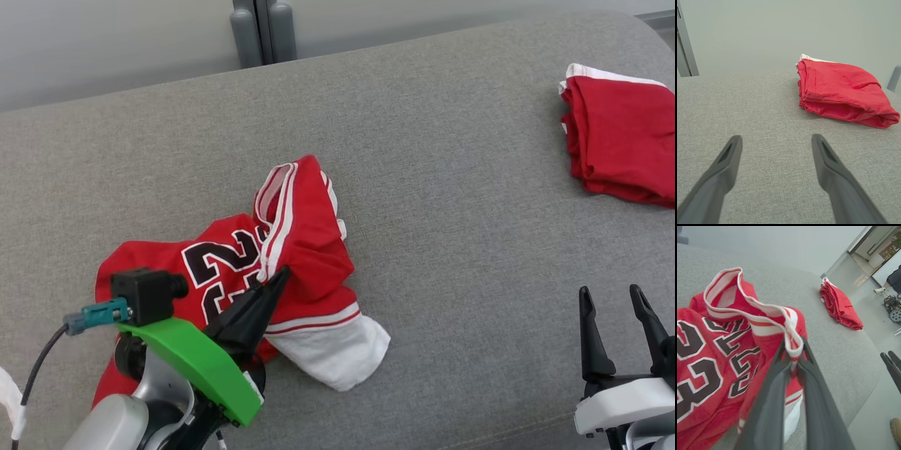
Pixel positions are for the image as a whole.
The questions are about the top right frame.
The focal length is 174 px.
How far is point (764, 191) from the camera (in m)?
0.185
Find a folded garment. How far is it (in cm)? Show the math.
Location: (844, 91)
Endpoints: (798, 82), (890, 103)
Size in pixels = sqrt((890 - 798)^2 + (103 - 82)^2) = 94 px
True size: about 13.9 cm
Distance from the camera = focal length * true size / size in pixels = 174 * 13.9 / 94 = 25.7 cm
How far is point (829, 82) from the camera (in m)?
0.293
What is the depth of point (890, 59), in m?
0.831
